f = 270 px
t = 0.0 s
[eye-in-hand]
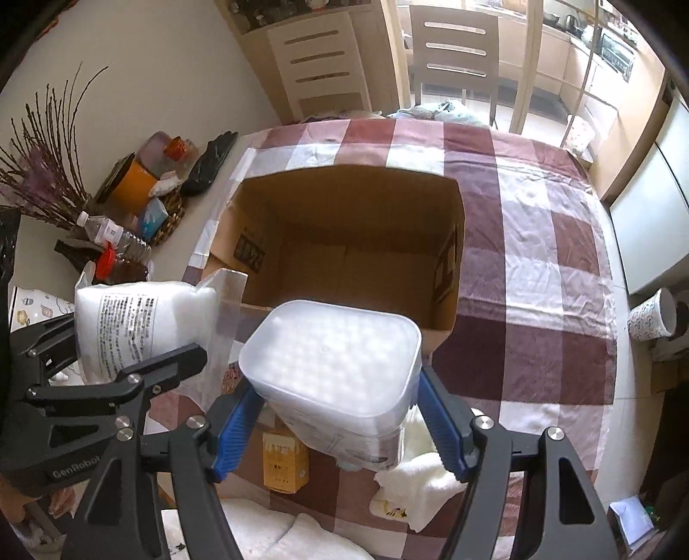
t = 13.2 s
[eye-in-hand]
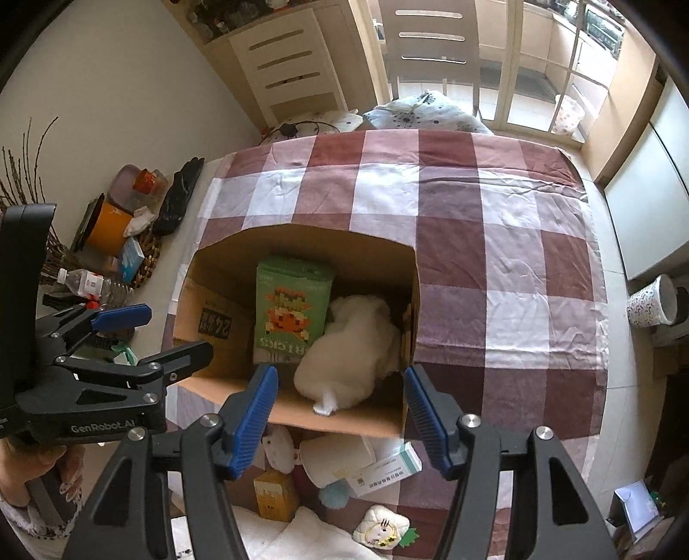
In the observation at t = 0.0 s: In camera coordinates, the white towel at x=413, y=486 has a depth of 21.9 cm.
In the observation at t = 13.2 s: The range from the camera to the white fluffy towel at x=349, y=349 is 24.4 cm.
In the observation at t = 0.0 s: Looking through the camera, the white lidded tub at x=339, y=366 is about 9.3 cm away.
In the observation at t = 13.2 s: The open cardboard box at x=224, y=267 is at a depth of 28.4 cm.
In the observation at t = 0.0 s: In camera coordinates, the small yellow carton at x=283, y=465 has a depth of 27.6 cm.
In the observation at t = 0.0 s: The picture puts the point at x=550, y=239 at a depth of 31.5 cm.
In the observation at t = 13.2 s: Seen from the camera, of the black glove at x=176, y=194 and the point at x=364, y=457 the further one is the black glove at x=176, y=194.
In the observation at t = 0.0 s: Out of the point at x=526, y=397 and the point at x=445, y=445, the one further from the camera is the point at x=526, y=397.
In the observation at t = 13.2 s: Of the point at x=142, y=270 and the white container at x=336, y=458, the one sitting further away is the point at x=142, y=270.
